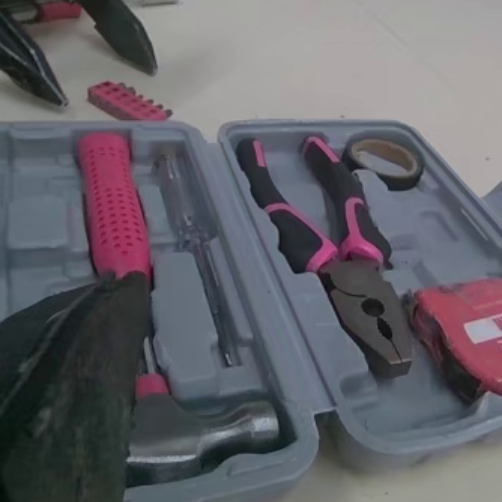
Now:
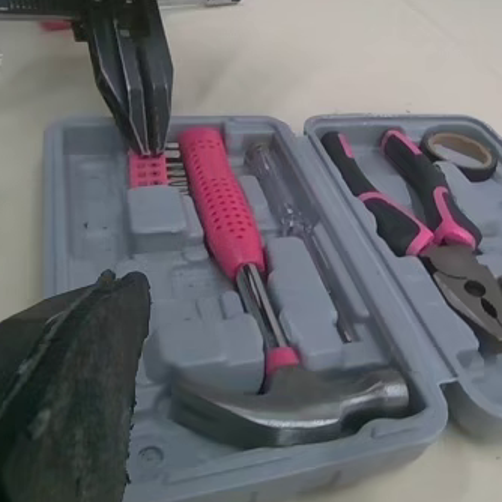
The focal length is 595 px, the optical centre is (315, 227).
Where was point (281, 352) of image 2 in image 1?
[149, 379]
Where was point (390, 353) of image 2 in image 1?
[267, 380]
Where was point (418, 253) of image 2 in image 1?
[318, 269]
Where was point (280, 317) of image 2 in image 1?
[153, 341]
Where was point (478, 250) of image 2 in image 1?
[389, 264]
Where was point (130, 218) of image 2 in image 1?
[7, 232]
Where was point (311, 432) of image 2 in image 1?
[165, 469]
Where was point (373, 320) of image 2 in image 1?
[256, 344]
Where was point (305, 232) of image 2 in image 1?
[201, 246]
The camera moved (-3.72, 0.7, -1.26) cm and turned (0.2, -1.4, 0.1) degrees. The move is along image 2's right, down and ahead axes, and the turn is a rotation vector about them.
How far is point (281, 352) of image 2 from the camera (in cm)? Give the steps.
Match in image 1: (149, 379)
Lens distortion: small
Corrected for the turn = (149, 379) rotated by (-0.2, 1.4, -0.1) degrees = (165, 380)
Parallax in x = 165 - 281 = -116 px
Pixels from centre = 165 - 315 = -150 px
Depth = (focal length * move right - pixels from centre * move ahead) / parallax = (595 * (-3.72) - (-150) * (-1.26)) / (-116) = (-2213.4 - 189) / (-116) = -2402.4 / (-116) = 20.7 cm
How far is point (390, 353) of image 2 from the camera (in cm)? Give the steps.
Match in image 1: (267, 380)
Lens distortion: small
Corrected for the turn = (267, 380) rotated by (-0.2, 1.4, -0.1) degrees = (282, 382)
Parallax in x = 282 - 390 = -108 px
Pixels from centre = 282 - 315 = -33 px
Depth = (focal length * move right - pixels from centre * move ahead) / parallax = (595 * (-3.72) - (-33) * (-1.26)) / (-108) = (-2213.4 - 41.58) / (-108) = -2254.98 / (-108) = 20.9 cm
